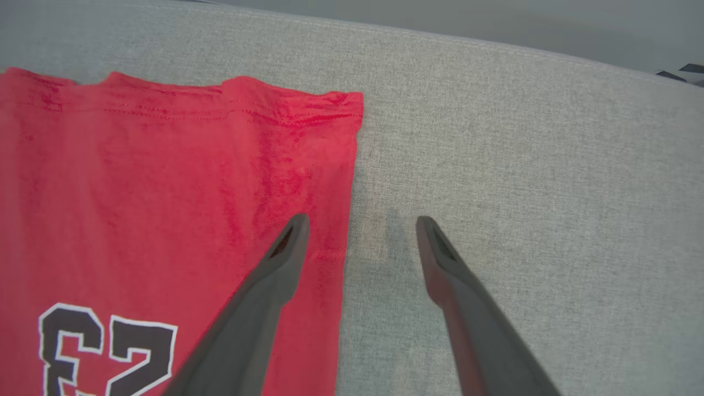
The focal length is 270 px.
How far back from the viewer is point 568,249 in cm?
15.7

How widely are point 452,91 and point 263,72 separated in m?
0.118

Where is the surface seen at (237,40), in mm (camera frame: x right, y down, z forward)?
(-72, -100, 171)

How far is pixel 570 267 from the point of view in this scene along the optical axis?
15.7cm

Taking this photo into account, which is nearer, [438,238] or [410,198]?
[438,238]

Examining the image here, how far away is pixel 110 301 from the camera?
15.2 centimetres

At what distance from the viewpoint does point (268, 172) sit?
0.520 feet

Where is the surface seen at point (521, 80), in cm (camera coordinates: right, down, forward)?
(10.8, -7.4, 16.8)

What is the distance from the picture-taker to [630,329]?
0.521 feet

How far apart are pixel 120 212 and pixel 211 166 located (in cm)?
5.9

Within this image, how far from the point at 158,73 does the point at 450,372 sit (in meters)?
0.256

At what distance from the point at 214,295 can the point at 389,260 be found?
0.102 m

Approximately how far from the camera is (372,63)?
169 mm

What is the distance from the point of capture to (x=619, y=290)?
158mm

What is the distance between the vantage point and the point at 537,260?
157 mm

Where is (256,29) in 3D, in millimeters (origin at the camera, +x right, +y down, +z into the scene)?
(-61, -107, 172)

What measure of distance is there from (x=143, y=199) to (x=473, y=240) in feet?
0.639

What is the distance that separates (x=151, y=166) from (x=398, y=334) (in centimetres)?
17.5

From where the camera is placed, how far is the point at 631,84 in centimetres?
16.9

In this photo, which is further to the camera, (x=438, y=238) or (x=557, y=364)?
(x=557, y=364)
